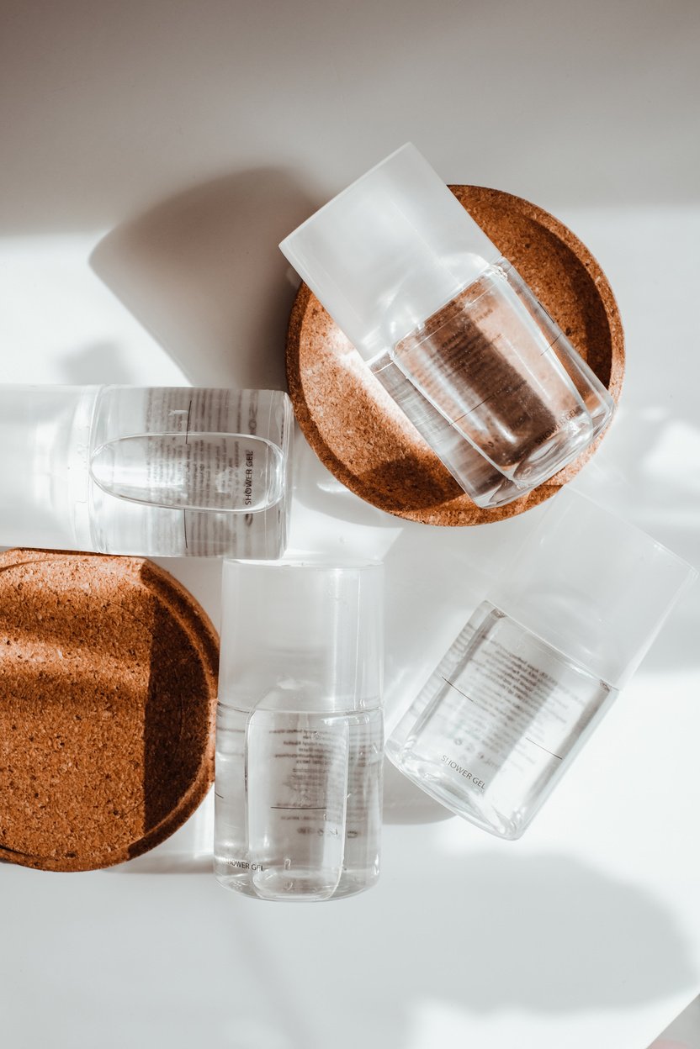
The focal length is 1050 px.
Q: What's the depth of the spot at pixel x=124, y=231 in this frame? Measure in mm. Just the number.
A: 483
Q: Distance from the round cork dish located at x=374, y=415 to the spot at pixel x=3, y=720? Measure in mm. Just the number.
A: 217
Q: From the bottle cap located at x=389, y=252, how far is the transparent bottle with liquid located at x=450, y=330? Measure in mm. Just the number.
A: 40
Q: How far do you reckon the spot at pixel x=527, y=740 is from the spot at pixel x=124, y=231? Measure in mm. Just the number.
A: 293
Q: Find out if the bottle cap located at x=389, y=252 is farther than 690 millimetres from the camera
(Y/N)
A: N
